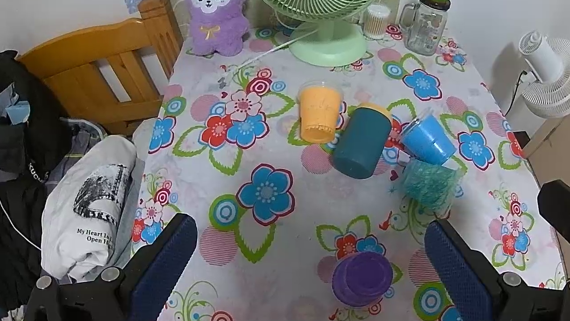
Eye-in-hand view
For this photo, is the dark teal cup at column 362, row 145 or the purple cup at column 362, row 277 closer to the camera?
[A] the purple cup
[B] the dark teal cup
A
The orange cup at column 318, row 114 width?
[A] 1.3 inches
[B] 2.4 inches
B
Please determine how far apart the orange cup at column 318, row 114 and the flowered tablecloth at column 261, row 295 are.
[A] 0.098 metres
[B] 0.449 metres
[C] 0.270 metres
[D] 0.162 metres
C
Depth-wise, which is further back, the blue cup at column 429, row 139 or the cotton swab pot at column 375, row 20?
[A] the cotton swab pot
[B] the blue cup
A
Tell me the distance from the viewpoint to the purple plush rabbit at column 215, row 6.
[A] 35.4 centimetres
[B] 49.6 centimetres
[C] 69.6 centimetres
B
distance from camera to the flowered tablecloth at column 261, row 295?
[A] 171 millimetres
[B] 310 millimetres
B
